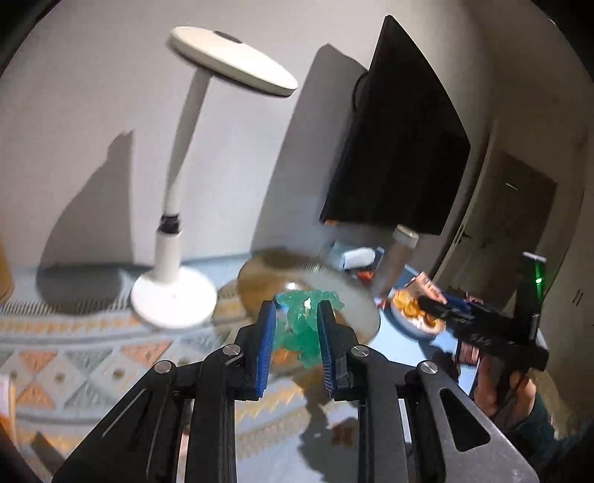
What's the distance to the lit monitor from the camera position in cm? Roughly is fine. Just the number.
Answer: can't see any lit monitor
Who is nearer to the camera, the dark monitor or point 216,324?
Answer: point 216,324
Compute the depth of the white desk lamp in camera coordinates. [cm] Roughly is fine. Just the number.
Answer: 35
Give the pixel coordinates of the round tan tray.
Answer: 260,282
Calculate the distance from point 292,267 to point 243,148. [cm] Roughly is fine. Just the number.
Answer: 27
